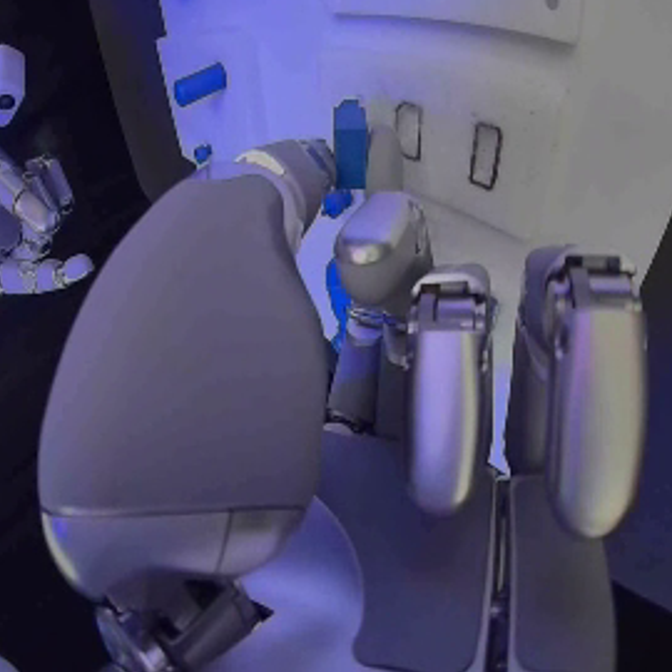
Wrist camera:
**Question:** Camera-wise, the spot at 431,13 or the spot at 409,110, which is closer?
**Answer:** the spot at 431,13

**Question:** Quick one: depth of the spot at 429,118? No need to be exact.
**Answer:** 13 centimeters, roughly.

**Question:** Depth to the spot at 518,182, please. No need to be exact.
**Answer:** 12 centimeters.

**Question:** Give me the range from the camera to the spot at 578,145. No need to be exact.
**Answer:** About 10 centimeters from the camera.

